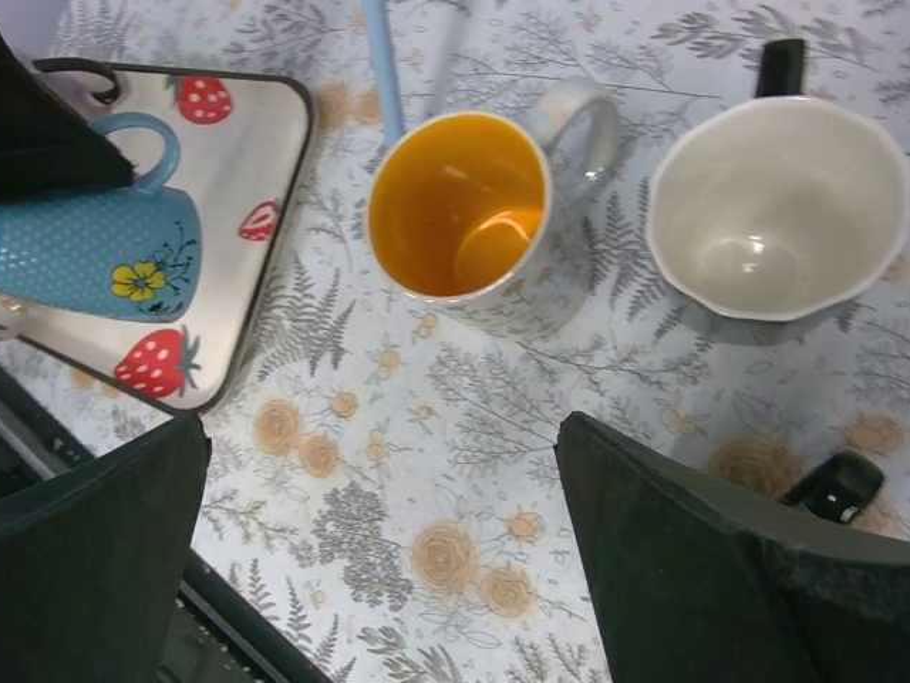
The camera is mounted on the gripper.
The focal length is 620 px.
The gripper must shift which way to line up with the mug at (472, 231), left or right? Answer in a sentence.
The lateral correction needed for the mug at (472, 231) is to the right.
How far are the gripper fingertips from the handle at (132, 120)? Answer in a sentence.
Right now, the handle at (132, 120) is 272 millimetres from the gripper tips.
